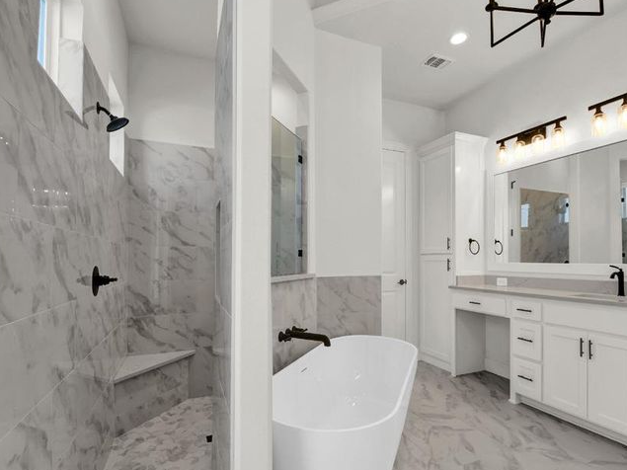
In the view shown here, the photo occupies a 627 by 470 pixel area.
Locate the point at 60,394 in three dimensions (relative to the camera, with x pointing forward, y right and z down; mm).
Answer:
(1185, -972, 616)

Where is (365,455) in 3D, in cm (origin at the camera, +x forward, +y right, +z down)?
(109, 18, 78)

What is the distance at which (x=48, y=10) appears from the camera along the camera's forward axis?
4.96 ft

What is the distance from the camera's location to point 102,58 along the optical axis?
77.3 inches

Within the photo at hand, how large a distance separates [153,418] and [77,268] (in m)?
1.53

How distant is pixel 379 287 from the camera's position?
2.78 meters

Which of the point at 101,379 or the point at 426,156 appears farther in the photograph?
the point at 426,156

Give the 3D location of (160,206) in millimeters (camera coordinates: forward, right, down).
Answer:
(2760, -1317, -232)

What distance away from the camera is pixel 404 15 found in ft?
8.67

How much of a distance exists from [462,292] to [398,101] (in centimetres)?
228

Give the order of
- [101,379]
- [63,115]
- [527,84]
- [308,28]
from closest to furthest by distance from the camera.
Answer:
[63,115]
[101,379]
[308,28]
[527,84]

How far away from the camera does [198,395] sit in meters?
2.67

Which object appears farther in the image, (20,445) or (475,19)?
(475,19)

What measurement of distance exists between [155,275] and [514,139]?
3.63m

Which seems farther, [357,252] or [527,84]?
[527,84]

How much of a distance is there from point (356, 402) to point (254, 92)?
198 cm

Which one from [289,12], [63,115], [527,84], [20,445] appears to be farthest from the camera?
[527,84]

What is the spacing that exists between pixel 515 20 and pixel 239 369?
129 inches

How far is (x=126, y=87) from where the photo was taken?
2.72 metres

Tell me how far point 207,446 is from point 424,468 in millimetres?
1322

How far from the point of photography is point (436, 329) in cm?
349

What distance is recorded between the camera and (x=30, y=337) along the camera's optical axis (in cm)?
97

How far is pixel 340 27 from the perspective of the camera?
2730mm
